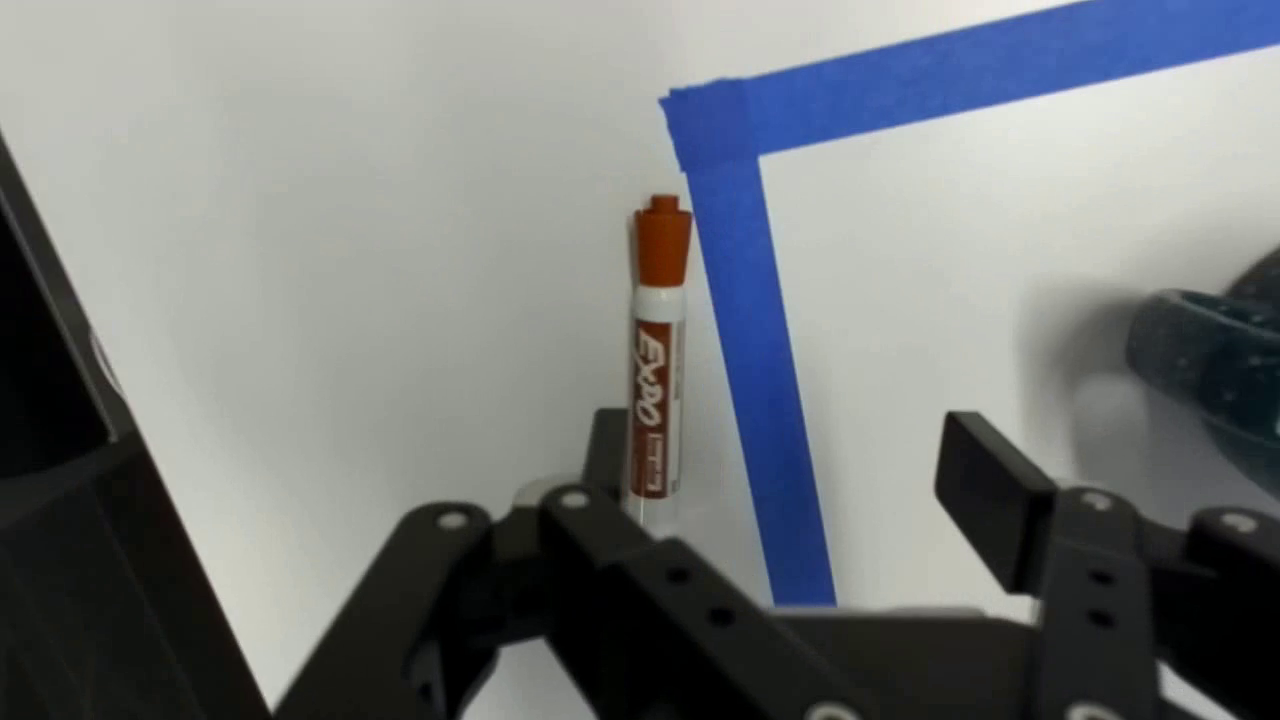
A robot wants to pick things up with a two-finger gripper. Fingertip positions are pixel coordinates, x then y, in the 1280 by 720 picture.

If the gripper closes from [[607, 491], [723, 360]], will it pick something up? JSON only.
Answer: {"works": false, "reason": "slips"}

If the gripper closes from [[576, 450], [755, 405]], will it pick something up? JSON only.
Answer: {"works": true}

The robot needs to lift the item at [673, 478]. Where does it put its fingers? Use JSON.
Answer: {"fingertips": [[564, 274], [761, 319]]}

